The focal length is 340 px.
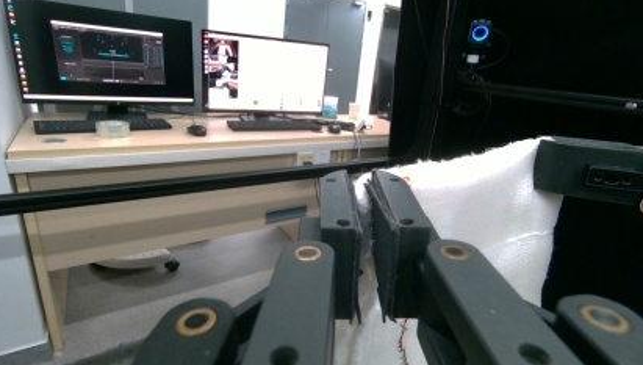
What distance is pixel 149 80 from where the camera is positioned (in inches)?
56.18

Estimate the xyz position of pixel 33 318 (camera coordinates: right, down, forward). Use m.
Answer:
(-0.937, 0.443, 1.109)

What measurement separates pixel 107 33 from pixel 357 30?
12.646 ft

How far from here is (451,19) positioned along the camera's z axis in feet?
3.992

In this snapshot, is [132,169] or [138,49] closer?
[132,169]

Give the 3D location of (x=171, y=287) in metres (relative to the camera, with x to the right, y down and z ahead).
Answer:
(-0.696, 0.486, 1.576)

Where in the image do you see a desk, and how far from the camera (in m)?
[147, 149], 1.132 m

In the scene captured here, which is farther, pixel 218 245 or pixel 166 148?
pixel 218 245

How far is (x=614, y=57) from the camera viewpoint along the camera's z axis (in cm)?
96.0

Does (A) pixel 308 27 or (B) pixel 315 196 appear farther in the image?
(A) pixel 308 27

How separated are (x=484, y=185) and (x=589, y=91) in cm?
116.4

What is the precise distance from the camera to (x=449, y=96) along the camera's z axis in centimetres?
133.6

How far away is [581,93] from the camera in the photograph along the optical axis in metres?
0.993

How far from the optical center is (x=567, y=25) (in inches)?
41.34

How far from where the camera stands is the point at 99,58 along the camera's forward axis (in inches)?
51.70

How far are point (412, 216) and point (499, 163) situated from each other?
11.7 cm

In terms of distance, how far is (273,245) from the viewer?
200.5cm

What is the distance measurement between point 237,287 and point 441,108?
1.218m
